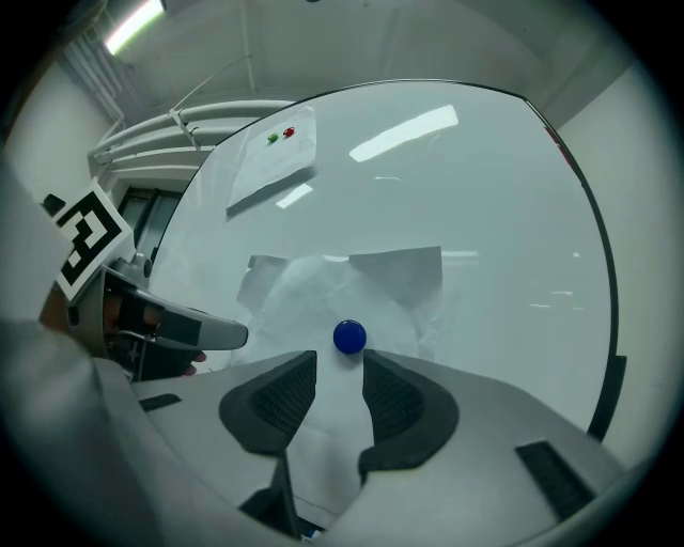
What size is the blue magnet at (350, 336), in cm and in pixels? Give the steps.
Actual size ≈ 3.0 cm
Edge pixels: (350, 319), (350, 354)
Size in the image = 354 − 319 = 35 px
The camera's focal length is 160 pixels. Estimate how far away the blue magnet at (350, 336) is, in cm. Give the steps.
Depth = focal length × actual size / size in the image = 160 × 3.0 / 35 = 13.7 cm
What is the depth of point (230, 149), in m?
0.426
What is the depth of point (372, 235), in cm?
16.0
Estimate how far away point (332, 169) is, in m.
0.209
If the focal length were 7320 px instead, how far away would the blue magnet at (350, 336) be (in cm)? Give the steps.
Depth = focal length × actual size / size in the image = 7320 × 3.0 / 35 = 627.4 cm
